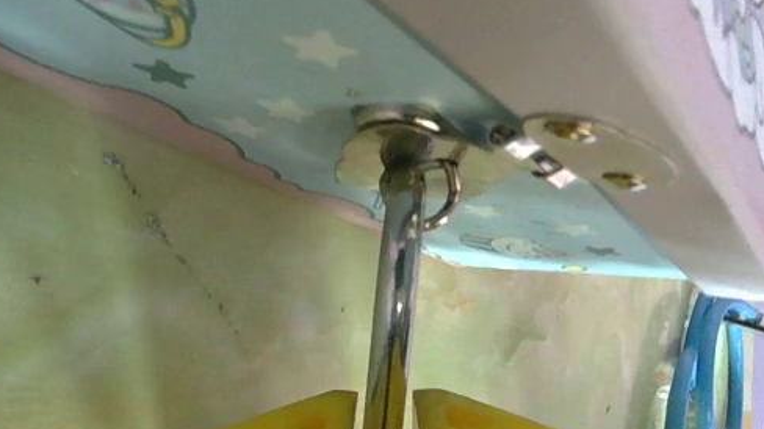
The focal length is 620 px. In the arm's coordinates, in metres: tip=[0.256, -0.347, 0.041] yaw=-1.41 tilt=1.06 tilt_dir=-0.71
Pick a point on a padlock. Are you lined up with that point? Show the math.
Padlock: at (393, 284)
Going straight down, the gripper lands at: (267, 359)
Error right in the image ≈ -0.012 m, ignoring height (the point only appears right of the landing spot because of the viewpoint)
Error up in the image ≈ 0.016 m
Image right, in the arm's axes = (cos(yaw), sin(yaw)) = (cos(-1.41), sin(-1.41)) = (0.160, -0.987)
Image up, in the arm's axes = (-sin(yaw), cos(yaw)) = (0.987, 0.160)
Move = error right * image right + error up * image up = -0.012 * (0.160, -0.987) + 0.016 * (0.987, 0.160) = (0.014, 0.014) m
New position = tip + move = (0.256, -0.347) + (0.014, 0.014) = (0.270, -0.333) m
Distance to move = sqrt(0.014^2 + 0.014^2) = 0.01980 m
Lined up (within 0.02 m)? 0.01980 < 0.02, so yes
